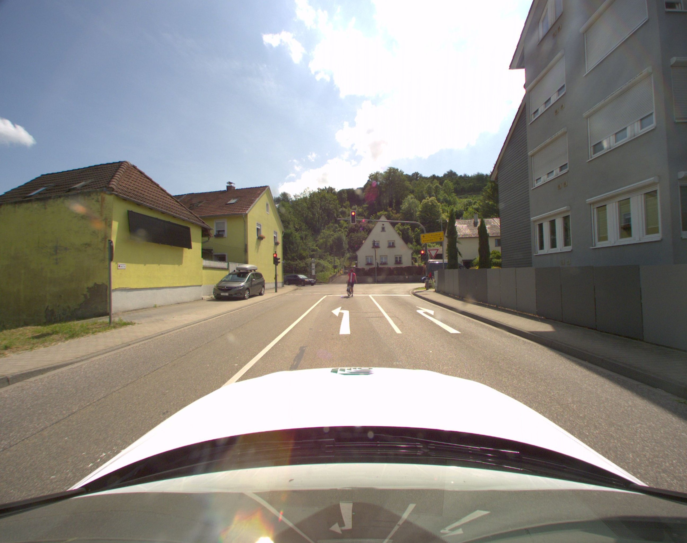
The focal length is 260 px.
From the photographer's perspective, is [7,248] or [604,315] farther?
[7,248]

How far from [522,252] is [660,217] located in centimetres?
719

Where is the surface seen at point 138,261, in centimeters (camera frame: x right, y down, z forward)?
(-858, -34, 1052)

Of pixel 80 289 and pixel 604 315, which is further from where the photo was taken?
pixel 80 289

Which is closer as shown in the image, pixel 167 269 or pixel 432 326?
pixel 432 326

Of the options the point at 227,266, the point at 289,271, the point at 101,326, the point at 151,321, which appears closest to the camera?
the point at 101,326

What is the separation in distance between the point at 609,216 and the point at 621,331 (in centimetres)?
391

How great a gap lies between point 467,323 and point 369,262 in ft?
126

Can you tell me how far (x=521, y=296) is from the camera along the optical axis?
8.27 m

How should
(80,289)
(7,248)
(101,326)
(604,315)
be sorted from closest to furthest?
1. (604,315)
2. (101,326)
3. (80,289)
4. (7,248)

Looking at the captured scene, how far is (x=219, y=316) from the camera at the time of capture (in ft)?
30.6

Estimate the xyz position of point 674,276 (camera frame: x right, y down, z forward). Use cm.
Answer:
(555, 10, 438)

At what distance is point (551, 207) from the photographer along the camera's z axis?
9400mm

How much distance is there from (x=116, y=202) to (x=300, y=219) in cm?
6713

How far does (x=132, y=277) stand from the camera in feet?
33.6

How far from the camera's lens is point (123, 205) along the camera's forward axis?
9.90 m

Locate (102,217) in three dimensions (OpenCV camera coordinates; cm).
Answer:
(-916, -193, 957)

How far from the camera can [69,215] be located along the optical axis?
32.7 feet

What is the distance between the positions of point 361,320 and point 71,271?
11.3m

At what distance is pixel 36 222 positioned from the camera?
34.2ft

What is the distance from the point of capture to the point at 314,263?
42.5 metres

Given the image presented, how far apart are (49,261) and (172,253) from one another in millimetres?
4069

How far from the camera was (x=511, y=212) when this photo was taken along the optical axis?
1387 cm
